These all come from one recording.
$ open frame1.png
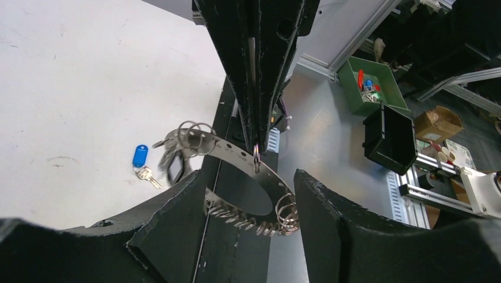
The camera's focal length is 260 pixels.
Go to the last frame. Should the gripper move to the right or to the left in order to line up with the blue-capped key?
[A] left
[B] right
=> A
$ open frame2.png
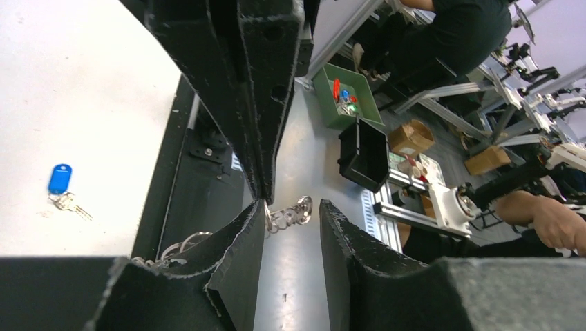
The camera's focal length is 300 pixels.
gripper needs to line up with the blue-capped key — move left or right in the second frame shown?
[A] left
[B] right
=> A
